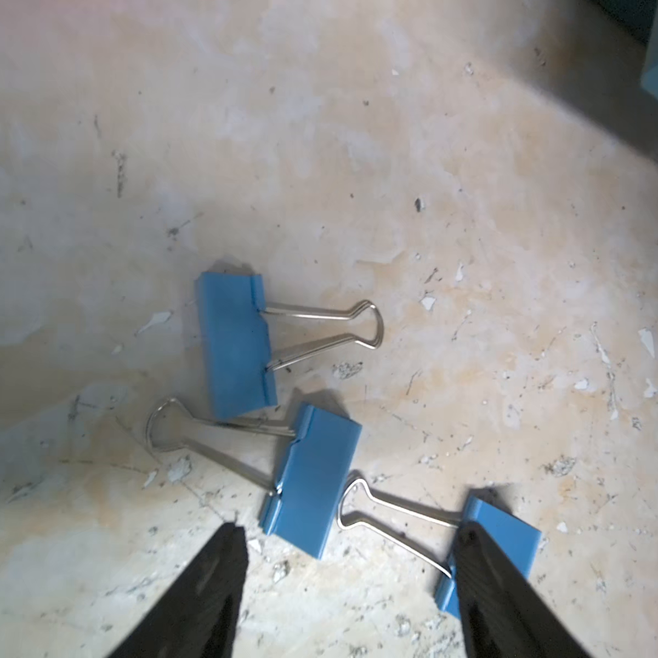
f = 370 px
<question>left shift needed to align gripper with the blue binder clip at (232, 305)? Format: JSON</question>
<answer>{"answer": true}</answer>
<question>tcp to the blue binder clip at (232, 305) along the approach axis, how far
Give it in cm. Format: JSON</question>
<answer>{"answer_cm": 6.9}</answer>
